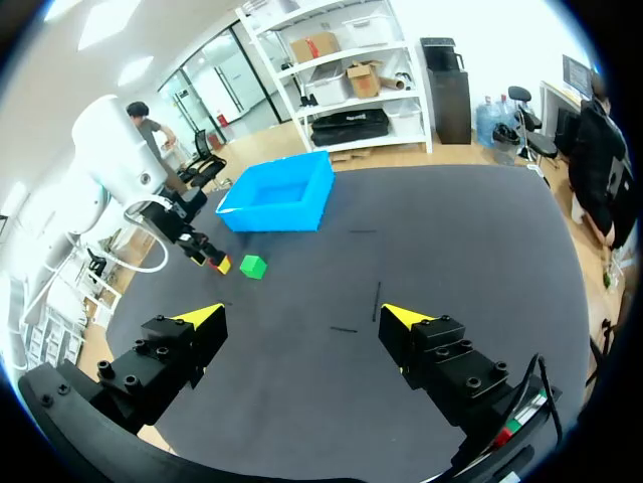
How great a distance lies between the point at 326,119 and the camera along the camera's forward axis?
182.0 cm

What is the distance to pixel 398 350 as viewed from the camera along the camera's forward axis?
0.269 ft

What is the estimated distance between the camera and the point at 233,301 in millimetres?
352

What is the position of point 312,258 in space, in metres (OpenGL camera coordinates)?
(0.005, -0.039, -0.349)

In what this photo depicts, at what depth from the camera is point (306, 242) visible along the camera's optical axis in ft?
1.243

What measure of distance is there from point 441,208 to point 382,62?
5.755ft

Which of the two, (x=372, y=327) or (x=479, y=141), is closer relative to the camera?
(x=372, y=327)

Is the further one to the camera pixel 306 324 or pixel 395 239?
pixel 395 239

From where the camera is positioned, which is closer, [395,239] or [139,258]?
[395,239]

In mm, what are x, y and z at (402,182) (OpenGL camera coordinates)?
(183, 102, -384)

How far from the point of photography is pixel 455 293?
0.220 metres

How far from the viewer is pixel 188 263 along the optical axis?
1.584 feet

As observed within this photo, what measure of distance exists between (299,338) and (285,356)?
0.033 meters

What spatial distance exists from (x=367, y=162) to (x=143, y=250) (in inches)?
117.58

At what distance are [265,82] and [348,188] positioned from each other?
3613 mm

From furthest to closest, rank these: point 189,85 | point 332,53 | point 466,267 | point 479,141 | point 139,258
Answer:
point 189,85 > point 139,258 > point 479,141 > point 332,53 > point 466,267

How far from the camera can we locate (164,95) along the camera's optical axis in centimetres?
276.6

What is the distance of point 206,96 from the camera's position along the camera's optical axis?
3105mm

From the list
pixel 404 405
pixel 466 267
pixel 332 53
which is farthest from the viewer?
pixel 332 53

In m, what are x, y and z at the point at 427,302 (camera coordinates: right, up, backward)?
(0.149, -0.086, -0.231)

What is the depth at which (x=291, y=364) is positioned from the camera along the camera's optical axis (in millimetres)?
243

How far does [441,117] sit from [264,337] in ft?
6.323

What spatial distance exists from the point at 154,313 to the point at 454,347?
59.3 centimetres
